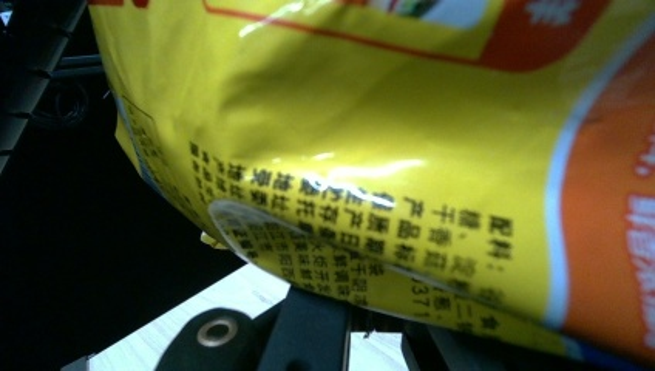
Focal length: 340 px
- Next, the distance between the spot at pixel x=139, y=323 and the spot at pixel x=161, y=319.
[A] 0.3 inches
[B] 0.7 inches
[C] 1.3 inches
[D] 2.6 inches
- C
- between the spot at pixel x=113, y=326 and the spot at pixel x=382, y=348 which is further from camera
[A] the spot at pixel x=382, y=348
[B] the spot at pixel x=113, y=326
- B
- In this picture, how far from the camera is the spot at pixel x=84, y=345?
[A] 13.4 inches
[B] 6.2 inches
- A
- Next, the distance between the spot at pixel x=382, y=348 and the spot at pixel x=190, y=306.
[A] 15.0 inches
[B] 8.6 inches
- B
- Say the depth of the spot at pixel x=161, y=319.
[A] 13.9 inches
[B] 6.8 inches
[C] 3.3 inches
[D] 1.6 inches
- A
